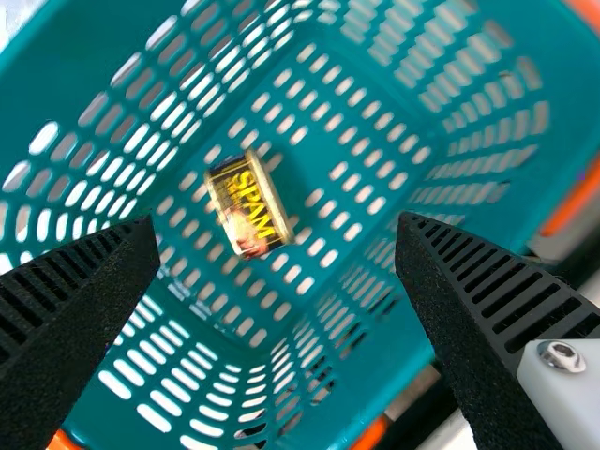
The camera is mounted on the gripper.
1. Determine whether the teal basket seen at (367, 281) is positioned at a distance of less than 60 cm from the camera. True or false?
True.
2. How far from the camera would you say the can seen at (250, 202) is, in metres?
0.327 m.
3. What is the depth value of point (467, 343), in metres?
0.079 m.
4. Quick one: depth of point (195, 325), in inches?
14.5 in.
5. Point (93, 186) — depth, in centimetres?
29.3 cm.
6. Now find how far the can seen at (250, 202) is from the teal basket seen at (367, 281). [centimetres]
12.2 cm.
